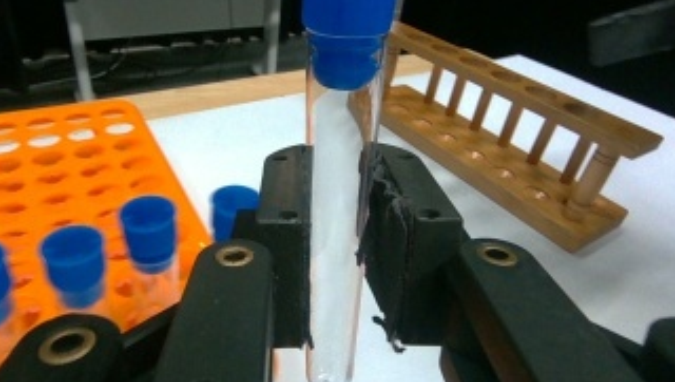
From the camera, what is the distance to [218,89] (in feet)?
1.653

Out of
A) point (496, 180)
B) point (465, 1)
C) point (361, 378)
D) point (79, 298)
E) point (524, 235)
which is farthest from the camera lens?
point (465, 1)

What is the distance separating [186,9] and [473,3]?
3.305 feet

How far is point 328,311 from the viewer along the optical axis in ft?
0.312

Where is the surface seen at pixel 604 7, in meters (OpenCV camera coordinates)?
(0.607, -0.421, 1.081)

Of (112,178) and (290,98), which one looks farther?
(290,98)

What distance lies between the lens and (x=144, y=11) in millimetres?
1555

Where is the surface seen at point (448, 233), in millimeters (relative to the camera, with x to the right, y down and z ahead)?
(17, 7, 74)

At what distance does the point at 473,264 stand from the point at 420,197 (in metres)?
0.015

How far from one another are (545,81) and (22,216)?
23.53 inches

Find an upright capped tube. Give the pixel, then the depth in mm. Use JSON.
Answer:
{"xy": [338, 178], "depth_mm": 79}

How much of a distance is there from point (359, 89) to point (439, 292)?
36 mm

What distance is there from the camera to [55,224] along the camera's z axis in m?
0.211

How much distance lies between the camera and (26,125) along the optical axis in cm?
27.3

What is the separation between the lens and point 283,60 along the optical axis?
2.286m

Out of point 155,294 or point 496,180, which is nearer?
point 155,294

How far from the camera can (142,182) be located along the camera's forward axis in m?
0.249

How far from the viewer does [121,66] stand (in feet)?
6.188
